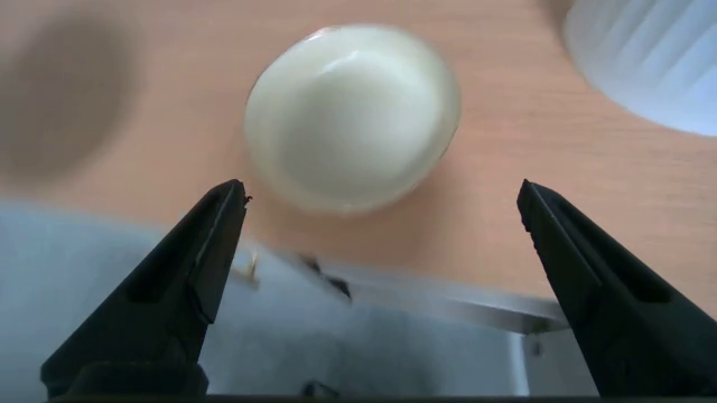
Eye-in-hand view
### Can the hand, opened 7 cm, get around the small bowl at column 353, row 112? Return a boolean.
false

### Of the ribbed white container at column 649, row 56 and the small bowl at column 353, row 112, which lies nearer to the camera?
ribbed white container

